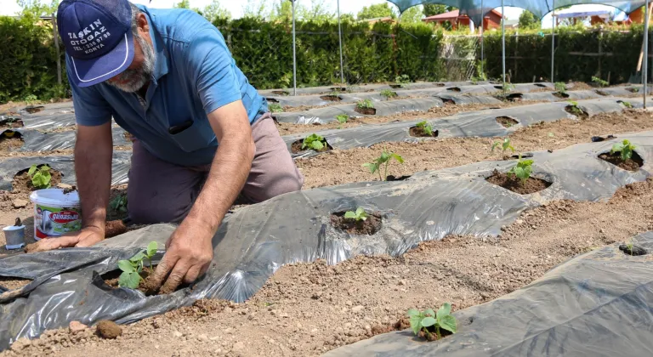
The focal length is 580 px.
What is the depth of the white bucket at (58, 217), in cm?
299.4
